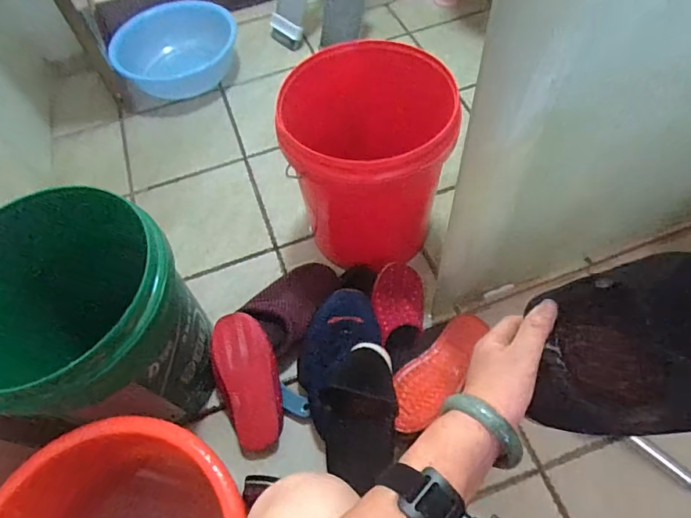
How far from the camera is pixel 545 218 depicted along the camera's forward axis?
761mm

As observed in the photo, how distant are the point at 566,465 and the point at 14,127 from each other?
1.452 meters

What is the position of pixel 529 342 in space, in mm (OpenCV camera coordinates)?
(148, 67, 370)

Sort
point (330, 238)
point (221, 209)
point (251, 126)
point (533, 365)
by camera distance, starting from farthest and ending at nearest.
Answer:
1. point (251, 126)
2. point (221, 209)
3. point (330, 238)
4. point (533, 365)

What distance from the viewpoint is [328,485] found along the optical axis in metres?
0.348

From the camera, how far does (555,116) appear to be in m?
0.538

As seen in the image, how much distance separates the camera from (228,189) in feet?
3.654

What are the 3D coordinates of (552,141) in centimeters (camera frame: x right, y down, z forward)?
(26.0, -14.9, 57.9)

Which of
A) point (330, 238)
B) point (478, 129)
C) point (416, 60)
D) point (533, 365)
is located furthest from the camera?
point (330, 238)

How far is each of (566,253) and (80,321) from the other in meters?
0.931

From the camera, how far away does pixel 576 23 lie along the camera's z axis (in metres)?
0.433

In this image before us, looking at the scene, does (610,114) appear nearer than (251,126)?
Yes

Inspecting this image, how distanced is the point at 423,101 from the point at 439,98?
0.031 m

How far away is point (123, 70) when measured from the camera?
4.026ft

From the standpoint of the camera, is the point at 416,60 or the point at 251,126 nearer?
the point at 416,60

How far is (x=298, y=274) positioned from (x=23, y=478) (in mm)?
567

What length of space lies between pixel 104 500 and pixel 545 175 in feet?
2.505

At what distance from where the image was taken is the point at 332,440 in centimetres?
76.0

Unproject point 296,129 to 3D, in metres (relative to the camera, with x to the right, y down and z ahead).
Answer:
(-0.082, -0.215, 0.750)

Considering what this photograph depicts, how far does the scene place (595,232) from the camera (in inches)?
34.19

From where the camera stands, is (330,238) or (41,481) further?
(330,238)

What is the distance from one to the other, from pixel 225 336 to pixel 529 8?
0.665m

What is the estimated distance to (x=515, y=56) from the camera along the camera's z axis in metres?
0.435
